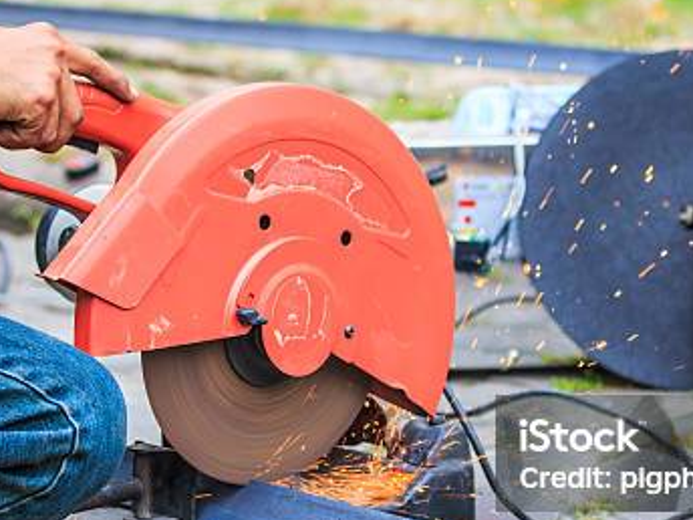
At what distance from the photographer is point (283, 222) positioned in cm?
485

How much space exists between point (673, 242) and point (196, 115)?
2481 mm

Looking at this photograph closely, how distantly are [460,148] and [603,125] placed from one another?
2.64 feet

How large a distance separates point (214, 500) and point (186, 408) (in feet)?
0.61

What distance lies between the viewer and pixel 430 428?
546 centimetres

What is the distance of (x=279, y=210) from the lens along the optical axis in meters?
4.84

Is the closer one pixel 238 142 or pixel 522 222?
pixel 238 142

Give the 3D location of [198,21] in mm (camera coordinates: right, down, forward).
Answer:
(-537, -866, 11964)

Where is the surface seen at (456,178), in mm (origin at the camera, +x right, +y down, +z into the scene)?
(257, -191, 7702)

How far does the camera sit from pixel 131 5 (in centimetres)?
1394

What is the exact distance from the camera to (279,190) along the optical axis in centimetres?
484

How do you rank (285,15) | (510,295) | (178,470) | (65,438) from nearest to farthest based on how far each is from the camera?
1. (65,438)
2. (178,470)
3. (510,295)
4. (285,15)

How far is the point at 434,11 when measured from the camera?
527 inches

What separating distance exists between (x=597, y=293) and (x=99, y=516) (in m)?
2.01

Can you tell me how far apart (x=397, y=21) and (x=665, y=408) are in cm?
632

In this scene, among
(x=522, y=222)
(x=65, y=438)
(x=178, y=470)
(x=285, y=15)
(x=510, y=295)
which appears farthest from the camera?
(x=285, y=15)

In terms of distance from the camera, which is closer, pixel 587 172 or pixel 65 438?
pixel 65 438

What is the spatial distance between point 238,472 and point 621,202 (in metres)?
2.10

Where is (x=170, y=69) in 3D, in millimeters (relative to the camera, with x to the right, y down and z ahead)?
(-663, -716, 12398)

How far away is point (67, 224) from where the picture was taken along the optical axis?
16.0ft

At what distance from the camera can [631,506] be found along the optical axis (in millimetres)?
6094

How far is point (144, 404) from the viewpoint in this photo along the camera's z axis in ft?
23.0
